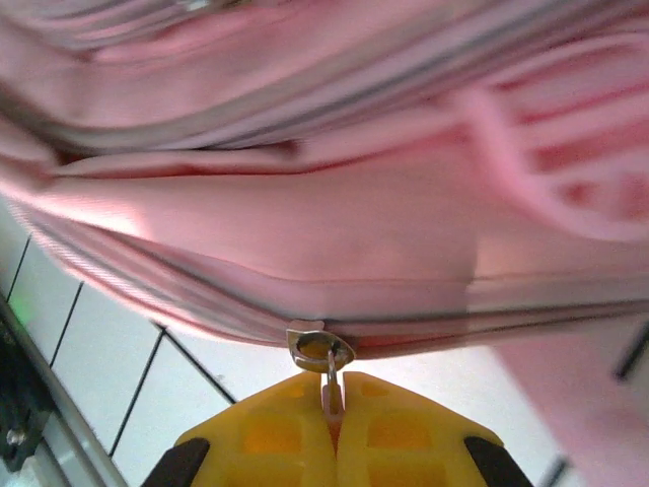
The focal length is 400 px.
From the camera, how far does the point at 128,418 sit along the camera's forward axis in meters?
0.255

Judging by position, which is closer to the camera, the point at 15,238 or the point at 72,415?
the point at 72,415

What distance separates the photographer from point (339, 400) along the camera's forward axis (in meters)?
0.076

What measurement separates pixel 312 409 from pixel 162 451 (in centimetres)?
20.9

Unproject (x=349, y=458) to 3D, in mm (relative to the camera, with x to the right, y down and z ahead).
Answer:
(4, 31, 58)

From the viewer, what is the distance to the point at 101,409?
10.67 inches

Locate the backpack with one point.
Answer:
(325, 223)

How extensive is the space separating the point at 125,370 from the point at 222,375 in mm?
90

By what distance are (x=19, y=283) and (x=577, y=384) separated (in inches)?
16.43

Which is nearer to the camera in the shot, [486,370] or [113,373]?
[486,370]

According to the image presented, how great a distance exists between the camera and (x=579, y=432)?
132 millimetres

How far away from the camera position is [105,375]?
27.3 centimetres

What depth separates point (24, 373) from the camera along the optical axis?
32.1cm

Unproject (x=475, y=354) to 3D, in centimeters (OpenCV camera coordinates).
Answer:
(5.7, 4.1, 15.2)

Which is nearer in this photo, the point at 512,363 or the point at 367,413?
the point at 367,413

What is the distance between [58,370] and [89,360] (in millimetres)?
44

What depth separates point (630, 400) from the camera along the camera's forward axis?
126 mm

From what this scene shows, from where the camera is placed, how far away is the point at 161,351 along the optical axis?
24.4 cm
